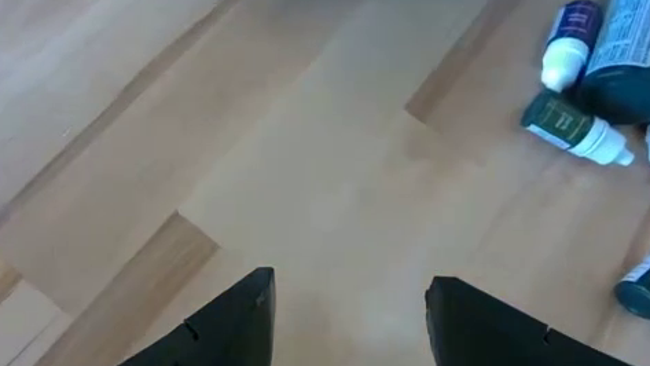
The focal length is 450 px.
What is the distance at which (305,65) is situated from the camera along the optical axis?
0.20 metres

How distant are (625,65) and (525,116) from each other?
0.135 ft

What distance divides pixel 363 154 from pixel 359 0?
77 millimetres

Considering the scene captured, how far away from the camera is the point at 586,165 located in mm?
205

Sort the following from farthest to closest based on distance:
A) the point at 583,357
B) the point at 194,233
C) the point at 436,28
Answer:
the point at 436,28 → the point at 194,233 → the point at 583,357

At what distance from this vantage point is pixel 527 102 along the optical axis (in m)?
0.21

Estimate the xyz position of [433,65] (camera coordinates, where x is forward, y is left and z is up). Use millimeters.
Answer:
(209, -50, 54)

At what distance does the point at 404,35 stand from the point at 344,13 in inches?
1.17

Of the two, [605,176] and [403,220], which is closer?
[403,220]

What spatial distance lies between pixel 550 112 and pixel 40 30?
0.22 metres

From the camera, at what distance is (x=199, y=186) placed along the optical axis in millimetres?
176

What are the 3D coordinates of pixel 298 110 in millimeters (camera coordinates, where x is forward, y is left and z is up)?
(192, 11, 30)

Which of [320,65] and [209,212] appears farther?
[320,65]

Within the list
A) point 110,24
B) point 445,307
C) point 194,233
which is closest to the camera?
point 445,307

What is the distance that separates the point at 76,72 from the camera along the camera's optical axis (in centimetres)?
18.3

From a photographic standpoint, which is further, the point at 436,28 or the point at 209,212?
the point at 436,28

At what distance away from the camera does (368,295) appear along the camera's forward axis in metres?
0.17

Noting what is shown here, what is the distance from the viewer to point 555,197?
0.20 meters

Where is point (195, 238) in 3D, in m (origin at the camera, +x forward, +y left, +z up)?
(0.169, 0.050, -0.022)

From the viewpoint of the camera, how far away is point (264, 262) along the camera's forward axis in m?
0.17

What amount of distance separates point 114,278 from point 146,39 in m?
0.10

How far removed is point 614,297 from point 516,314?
140 millimetres

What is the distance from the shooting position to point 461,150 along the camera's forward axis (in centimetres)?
19.8
